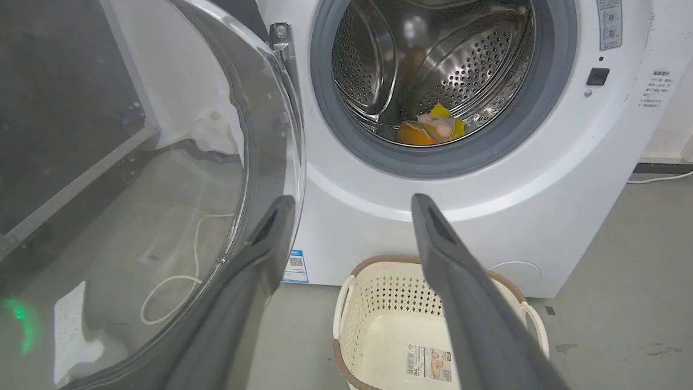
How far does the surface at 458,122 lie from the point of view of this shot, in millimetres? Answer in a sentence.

Looking through the camera, the surface at 458,122 is about 668 millimetres away.

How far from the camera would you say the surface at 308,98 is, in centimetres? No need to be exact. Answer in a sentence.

From where the picture was taken, the surface at 308,98 is about 43 centimetres away.

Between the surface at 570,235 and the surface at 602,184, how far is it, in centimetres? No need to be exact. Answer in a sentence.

The surface at 570,235 lies at a distance from the surface at 602,184 of about 11 centimetres.

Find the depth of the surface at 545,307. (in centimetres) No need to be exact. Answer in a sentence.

Measured from the camera, the surface at 545,307 is 62 centimetres away.

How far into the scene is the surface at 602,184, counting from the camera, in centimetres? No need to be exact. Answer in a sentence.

From where the picture was taken, the surface at 602,184 is about 43 centimetres away.

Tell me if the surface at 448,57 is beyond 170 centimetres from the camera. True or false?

False

